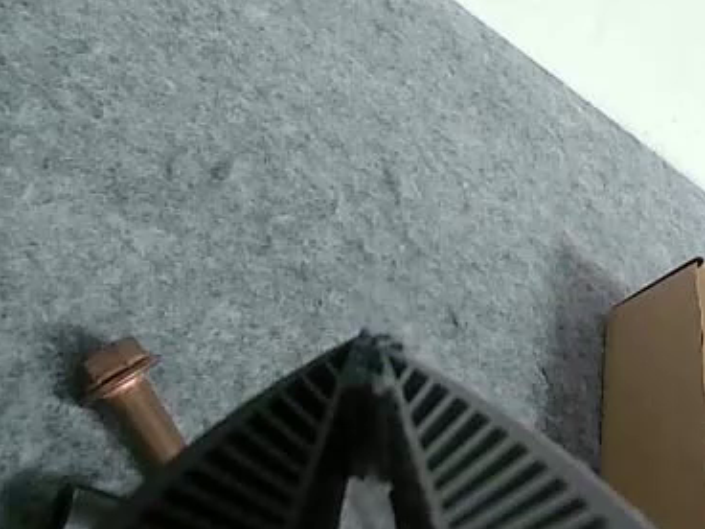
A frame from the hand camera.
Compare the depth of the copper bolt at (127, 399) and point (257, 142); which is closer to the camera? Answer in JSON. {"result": "copper bolt at (127, 399)"}
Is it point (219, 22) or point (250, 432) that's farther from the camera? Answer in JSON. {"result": "point (219, 22)"}
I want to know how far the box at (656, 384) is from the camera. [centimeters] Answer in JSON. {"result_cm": 31.7}
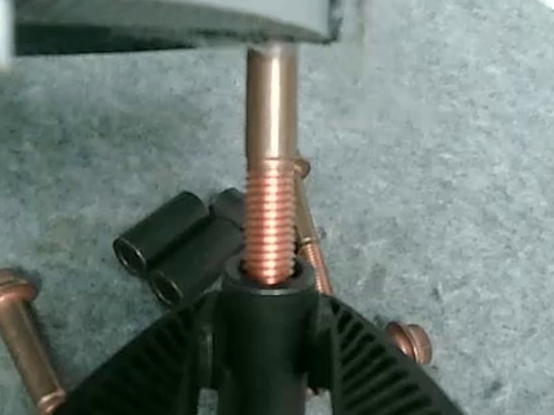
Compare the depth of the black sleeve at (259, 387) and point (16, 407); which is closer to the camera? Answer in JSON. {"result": "black sleeve at (259, 387)"}
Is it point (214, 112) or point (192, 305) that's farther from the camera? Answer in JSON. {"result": "point (214, 112)"}
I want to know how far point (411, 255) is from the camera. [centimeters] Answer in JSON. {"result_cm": 25.0}
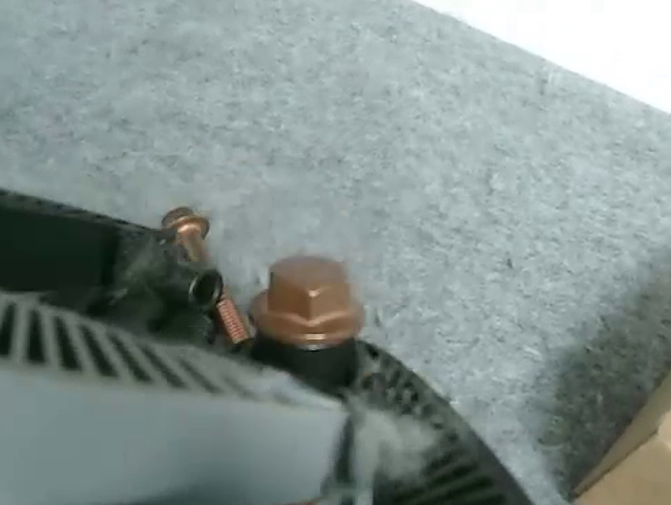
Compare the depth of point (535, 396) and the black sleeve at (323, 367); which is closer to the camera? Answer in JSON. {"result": "black sleeve at (323, 367)"}
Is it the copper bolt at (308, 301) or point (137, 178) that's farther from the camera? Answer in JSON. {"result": "point (137, 178)"}
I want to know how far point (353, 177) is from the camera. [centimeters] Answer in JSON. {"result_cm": 30.5}
